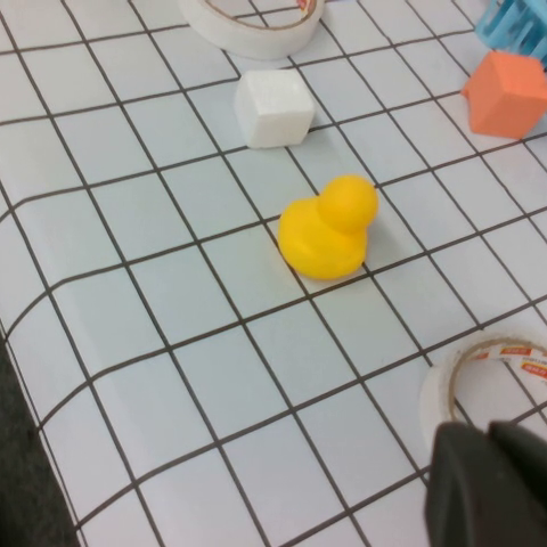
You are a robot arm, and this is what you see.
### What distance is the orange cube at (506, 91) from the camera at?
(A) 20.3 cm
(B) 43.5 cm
(B) 43.5 cm

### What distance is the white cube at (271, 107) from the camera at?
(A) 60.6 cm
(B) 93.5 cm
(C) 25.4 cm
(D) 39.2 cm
(D) 39.2 cm

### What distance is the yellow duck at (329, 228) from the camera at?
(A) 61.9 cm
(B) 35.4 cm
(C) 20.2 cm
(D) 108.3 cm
(B) 35.4 cm

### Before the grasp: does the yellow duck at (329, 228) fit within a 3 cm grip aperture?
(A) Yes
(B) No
(B) No

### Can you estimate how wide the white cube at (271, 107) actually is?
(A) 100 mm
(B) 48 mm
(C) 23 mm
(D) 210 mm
(B) 48 mm

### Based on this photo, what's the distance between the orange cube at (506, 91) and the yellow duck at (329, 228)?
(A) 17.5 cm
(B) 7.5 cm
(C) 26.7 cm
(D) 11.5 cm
(A) 17.5 cm

